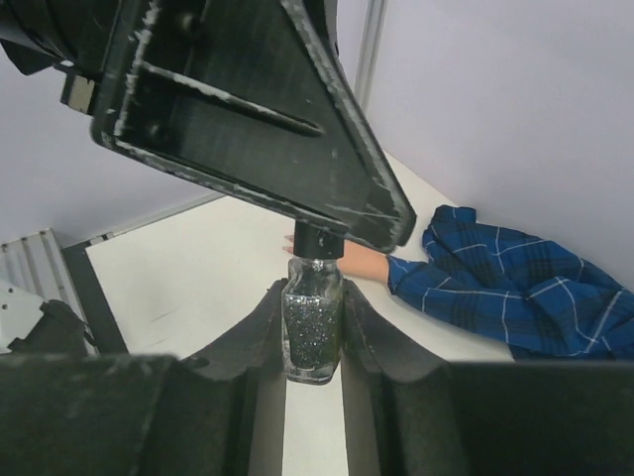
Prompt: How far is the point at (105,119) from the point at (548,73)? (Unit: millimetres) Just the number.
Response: 695

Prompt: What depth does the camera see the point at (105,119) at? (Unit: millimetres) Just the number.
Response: 98

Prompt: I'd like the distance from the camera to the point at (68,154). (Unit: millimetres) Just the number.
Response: 645

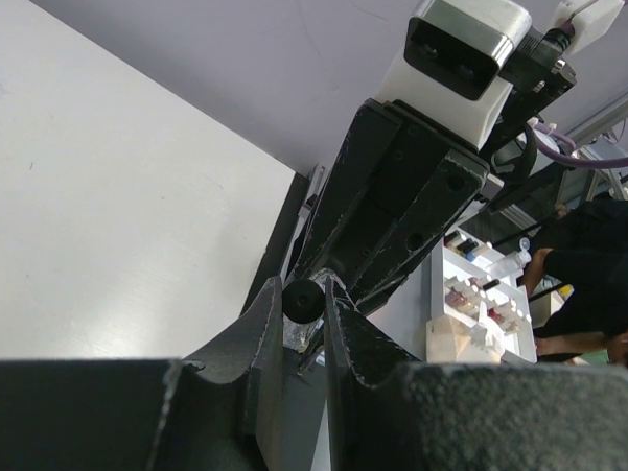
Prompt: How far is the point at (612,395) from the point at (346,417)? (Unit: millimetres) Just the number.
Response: 32

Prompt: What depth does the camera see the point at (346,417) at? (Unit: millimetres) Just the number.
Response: 55

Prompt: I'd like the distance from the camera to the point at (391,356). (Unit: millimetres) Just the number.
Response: 79

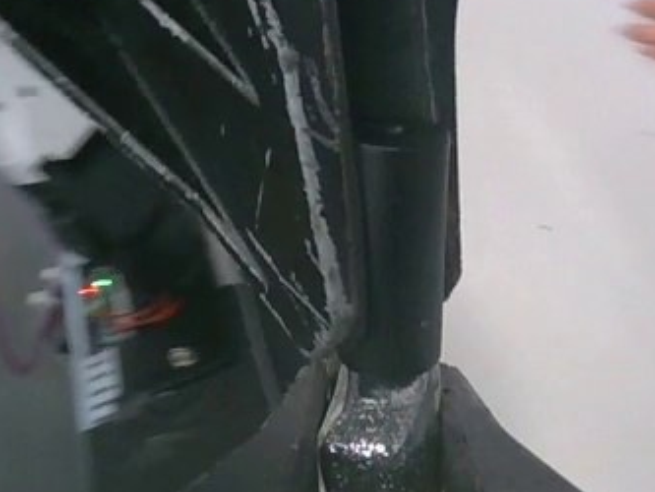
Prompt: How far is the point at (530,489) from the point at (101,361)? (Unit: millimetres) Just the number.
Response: 501

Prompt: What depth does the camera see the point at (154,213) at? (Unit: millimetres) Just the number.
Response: 514

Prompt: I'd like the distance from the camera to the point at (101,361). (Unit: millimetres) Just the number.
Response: 548

